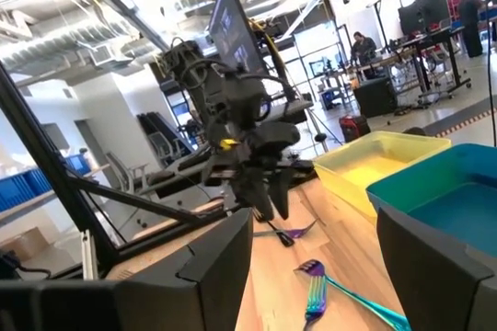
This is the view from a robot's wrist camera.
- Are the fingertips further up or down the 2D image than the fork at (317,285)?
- Up.
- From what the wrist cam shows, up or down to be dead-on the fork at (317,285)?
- Down.
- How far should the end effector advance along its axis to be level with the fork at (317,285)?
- 0.21 m.
